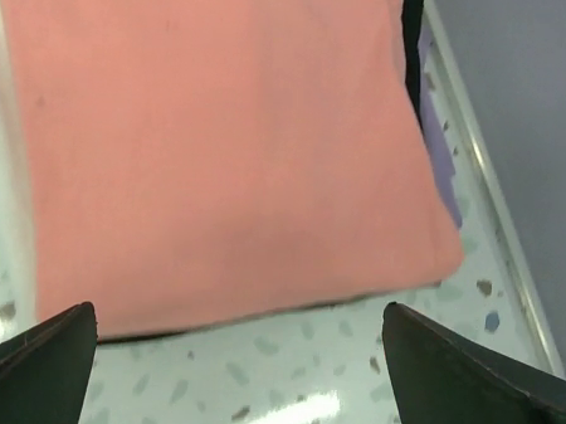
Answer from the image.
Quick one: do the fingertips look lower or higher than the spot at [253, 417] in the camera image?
higher
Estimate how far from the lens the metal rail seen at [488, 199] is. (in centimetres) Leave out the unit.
39.0
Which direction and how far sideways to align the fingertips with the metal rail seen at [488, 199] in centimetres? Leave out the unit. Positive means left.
-19.6
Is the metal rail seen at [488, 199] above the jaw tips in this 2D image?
yes
